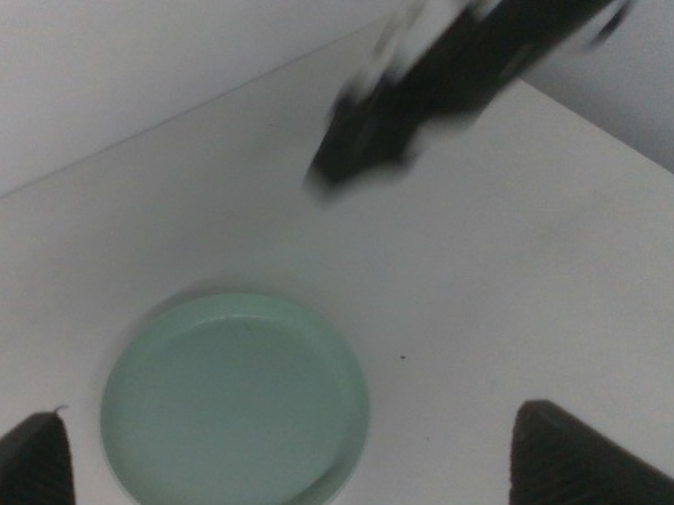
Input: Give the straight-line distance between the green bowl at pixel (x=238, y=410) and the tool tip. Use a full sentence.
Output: The green bowl at pixel (x=238, y=410) lies roughly 0.427 meters from the fingertips.
